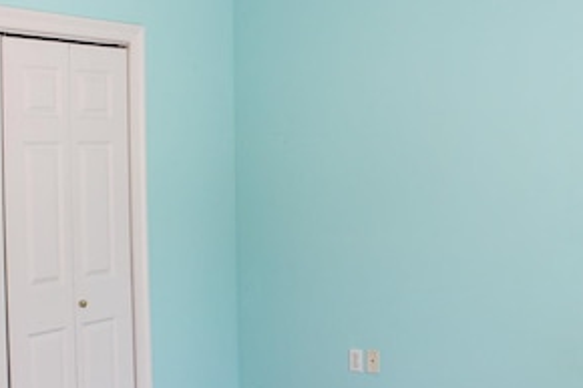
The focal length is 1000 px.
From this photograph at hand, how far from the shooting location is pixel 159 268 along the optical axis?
14.8ft

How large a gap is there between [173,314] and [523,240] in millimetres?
1596

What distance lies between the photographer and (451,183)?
435 centimetres

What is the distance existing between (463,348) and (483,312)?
196 mm

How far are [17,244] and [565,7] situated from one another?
7.76ft

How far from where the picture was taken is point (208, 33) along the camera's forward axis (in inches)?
187

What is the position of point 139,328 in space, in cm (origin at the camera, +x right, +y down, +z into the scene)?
(-65, 58, 441)

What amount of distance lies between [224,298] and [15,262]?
1.23 m

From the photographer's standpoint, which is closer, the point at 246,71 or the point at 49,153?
the point at 49,153

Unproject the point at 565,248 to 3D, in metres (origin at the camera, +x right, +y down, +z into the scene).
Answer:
(1.14, 0.23, 4.09)

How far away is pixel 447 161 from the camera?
435 cm

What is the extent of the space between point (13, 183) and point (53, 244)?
0.31 m

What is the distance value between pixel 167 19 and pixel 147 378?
158 centimetres

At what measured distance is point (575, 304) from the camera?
4083mm

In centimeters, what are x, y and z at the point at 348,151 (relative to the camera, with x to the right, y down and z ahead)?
(26, -19, 461)

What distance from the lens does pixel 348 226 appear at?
462 centimetres

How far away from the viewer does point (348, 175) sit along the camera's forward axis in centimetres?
461

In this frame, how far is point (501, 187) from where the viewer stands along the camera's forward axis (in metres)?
4.22

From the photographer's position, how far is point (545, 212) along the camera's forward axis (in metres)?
4.13

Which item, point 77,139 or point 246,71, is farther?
point 246,71
